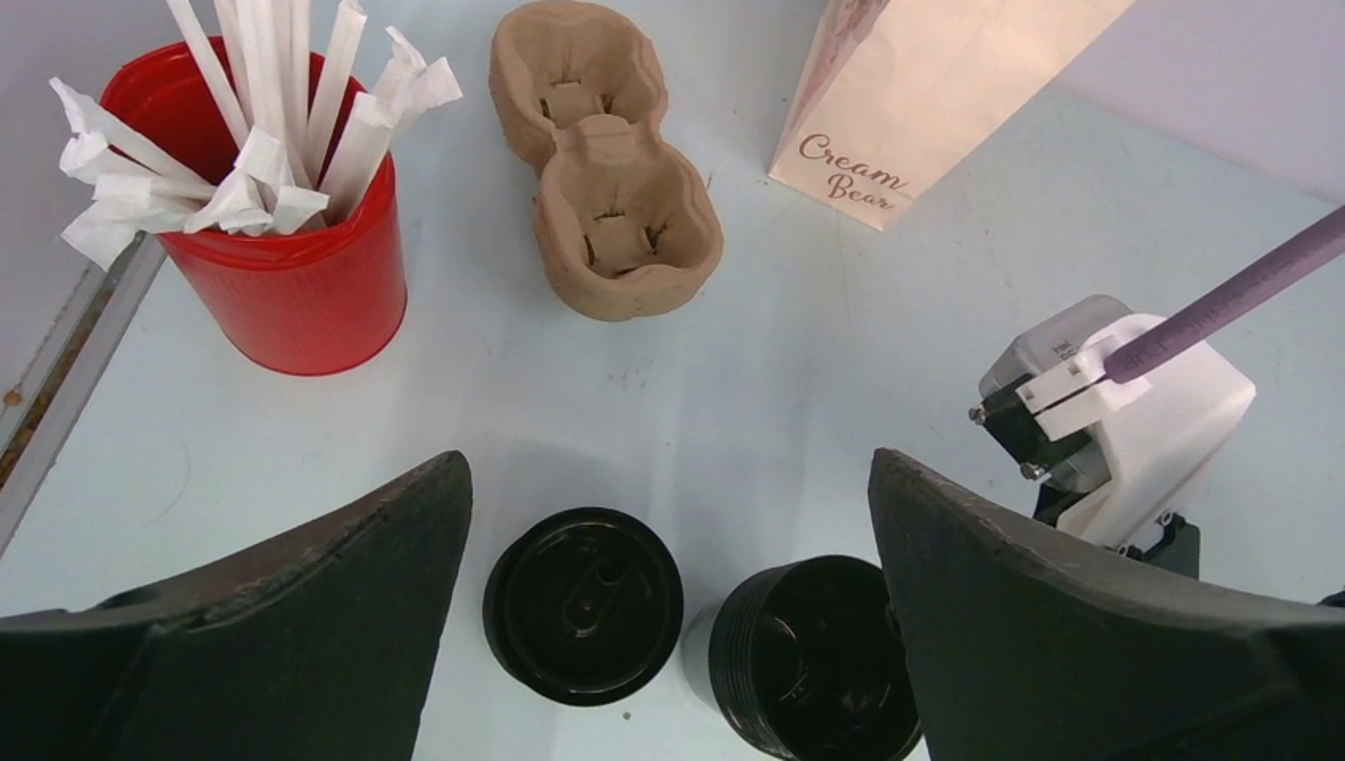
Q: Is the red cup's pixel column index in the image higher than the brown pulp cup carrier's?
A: no
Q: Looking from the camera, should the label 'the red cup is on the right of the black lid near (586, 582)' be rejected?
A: yes
